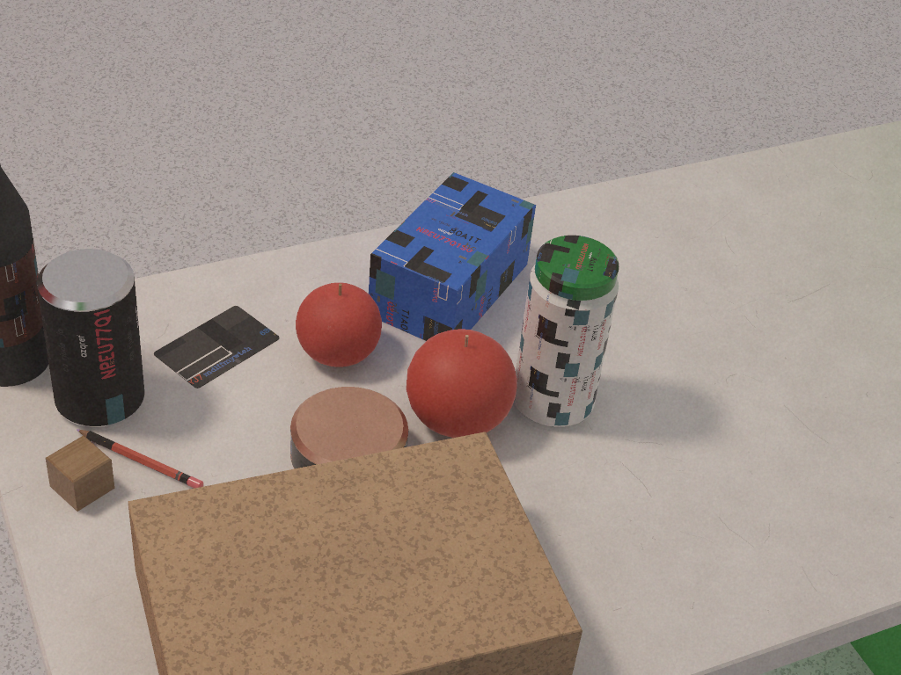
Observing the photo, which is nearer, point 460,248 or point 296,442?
point 296,442

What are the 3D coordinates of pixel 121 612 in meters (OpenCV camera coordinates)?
(-0.215, 0.180, 0.938)

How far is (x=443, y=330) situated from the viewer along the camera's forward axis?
1.138m

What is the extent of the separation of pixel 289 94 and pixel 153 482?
1.737m

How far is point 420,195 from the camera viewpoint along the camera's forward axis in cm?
246.6

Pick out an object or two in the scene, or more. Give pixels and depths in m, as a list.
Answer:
- can (91, 337): 0.993 m
- box (450, 257): 1.132 m

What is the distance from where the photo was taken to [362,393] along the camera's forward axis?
3.465ft

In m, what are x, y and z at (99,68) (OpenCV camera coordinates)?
(-0.654, -0.502, 2.678)

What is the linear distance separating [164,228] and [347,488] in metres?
1.488

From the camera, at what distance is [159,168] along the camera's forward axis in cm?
246.5

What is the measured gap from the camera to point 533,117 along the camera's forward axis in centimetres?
267.4

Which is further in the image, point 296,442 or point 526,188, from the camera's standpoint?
point 526,188

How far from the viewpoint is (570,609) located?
2.885 ft

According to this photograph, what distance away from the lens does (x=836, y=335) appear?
1.201 metres

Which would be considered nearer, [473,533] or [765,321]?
[473,533]

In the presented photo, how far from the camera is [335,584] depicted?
0.879 metres

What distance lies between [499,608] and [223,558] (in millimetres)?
173

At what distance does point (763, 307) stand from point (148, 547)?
0.583m
